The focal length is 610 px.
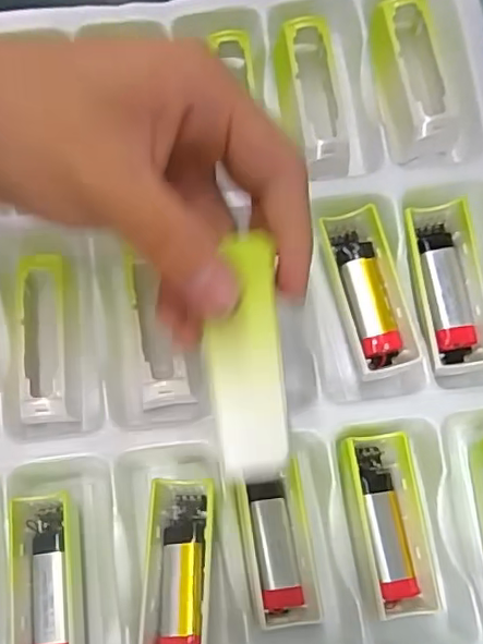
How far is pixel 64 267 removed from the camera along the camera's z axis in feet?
0.978

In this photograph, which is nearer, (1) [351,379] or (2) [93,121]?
(2) [93,121]

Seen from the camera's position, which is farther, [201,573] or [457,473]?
[457,473]

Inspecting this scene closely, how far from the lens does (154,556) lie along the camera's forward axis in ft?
0.814

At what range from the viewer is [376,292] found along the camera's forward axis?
0.998ft

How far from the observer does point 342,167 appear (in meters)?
0.321

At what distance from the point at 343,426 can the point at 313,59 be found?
0.206 meters

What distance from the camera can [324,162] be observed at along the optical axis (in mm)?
321

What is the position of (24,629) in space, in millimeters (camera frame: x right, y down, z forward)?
(-91, 129, 231)

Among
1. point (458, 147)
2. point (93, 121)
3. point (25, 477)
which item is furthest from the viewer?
point (458, 147)

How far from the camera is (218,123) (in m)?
0.207

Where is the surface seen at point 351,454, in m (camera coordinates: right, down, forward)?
(0.049, 0.060, 0.272)

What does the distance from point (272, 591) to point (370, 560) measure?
0.045 m

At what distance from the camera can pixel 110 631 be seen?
24.7cm

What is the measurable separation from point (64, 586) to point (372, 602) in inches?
5.24

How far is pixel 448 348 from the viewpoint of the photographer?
0.297m

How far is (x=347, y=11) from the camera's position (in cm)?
36.3

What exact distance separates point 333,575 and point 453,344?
12.1 centimetres

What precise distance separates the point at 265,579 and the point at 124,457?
8.4 cm

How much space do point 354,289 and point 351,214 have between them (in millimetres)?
36

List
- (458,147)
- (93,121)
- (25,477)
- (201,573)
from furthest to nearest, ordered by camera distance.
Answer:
(458,147) > (25,477) > (201,573) > (93,121)

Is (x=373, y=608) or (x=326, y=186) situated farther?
(x=326, y=186)

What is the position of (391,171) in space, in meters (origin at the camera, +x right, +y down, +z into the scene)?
(0.071, -0.069, 0.322)
